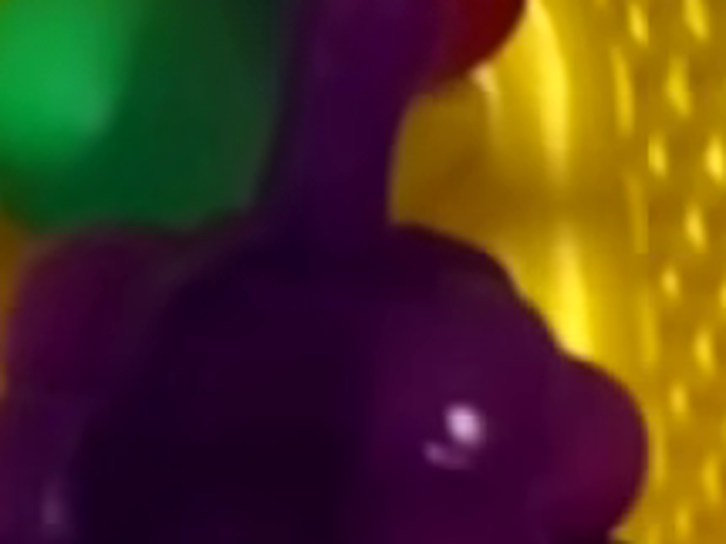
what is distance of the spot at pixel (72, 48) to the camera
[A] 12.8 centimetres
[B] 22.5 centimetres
B
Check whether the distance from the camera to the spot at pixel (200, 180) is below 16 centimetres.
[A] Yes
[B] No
B
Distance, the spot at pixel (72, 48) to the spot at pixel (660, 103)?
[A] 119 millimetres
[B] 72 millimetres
A
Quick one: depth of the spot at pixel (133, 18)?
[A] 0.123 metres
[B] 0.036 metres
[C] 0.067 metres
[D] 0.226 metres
D
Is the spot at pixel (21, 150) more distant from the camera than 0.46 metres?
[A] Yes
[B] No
B
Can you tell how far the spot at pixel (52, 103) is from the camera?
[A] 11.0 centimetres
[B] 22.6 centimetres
B
